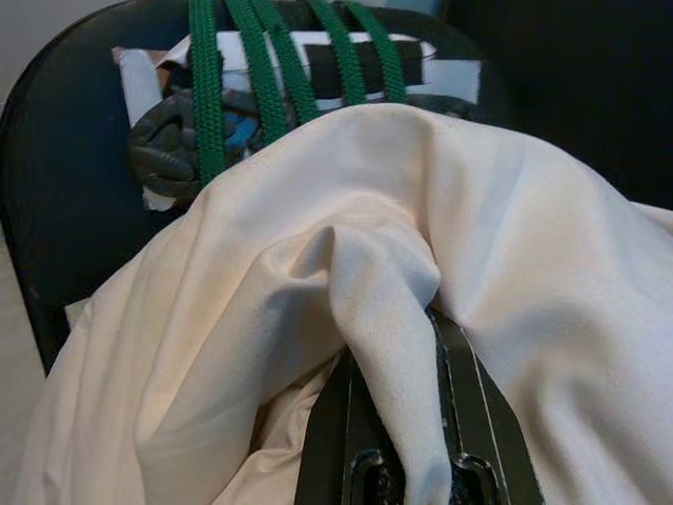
1. How far away does pixel (435, 248) sit from the point where this was shot, in cm? Number only.
10.0
2. Which of pixel (548, 233) or pixel (330, 459) is the shorter distance from the camera?
pixel (330, 459)
3. Depth to pixel (265, 327), please. (in cm) Number only.
8.0
